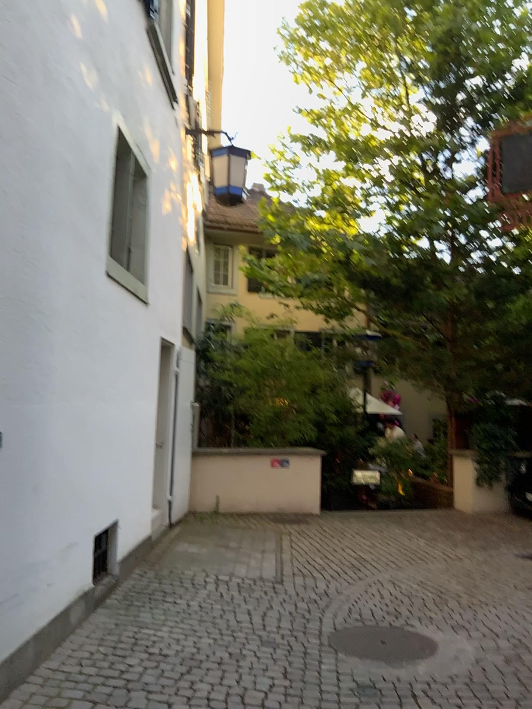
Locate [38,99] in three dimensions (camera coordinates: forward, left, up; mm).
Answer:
(2873, 1096, 1199)

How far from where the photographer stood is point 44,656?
10.5 feet

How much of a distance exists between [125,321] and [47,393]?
63.4 inches

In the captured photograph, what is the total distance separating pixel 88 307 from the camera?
3.75 metres

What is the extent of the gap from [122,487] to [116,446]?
0.38 metres

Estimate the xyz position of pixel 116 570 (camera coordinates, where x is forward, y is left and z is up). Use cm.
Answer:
(446, 112, -168)

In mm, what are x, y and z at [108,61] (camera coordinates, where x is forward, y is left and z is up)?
(3998, 1058, 1930)

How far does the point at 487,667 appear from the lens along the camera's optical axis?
3693 millimetres

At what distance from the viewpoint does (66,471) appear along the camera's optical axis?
3.42 meters

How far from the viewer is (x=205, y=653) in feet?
11.9

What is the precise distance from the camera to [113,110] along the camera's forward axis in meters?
4.20

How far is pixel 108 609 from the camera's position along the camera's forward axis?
13.2ft

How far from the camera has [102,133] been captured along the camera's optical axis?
3.93m

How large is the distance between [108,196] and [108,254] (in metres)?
0.40

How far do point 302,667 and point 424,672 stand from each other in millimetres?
740

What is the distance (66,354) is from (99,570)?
1652 mm

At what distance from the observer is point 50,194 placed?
10.00ft
